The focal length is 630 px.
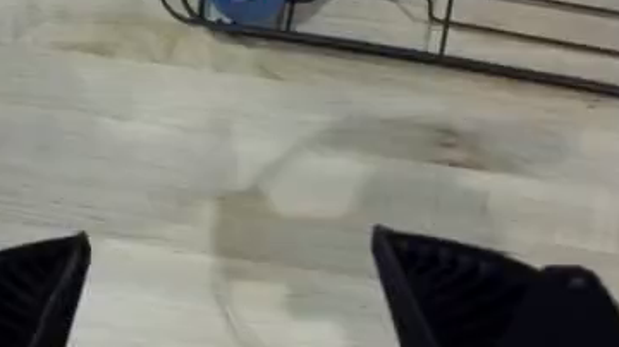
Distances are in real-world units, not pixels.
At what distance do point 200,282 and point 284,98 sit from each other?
0.152m

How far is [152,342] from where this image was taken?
1.526ft

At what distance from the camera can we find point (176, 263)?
0.467 metres

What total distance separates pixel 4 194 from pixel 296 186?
0.225 m

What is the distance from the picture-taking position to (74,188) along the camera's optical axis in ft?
1.515

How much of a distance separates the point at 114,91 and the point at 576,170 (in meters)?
0.344

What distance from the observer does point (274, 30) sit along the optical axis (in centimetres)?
44.7

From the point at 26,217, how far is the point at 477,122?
1.132 ft

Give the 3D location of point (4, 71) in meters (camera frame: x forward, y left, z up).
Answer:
(0.459, 0.234, 0.079)

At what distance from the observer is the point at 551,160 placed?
0.485 m

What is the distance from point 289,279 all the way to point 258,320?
39 mm

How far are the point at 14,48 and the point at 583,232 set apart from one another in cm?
44.4

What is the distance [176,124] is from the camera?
1.533 ft

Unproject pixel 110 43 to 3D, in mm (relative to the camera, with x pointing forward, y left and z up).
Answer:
(465, 150, 99)

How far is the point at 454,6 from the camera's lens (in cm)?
47.9

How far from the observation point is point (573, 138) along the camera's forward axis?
0.486 metres

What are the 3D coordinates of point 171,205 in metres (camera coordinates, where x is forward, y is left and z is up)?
(0.467, 0.105, -0.024)

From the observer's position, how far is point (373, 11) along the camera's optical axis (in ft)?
1.565
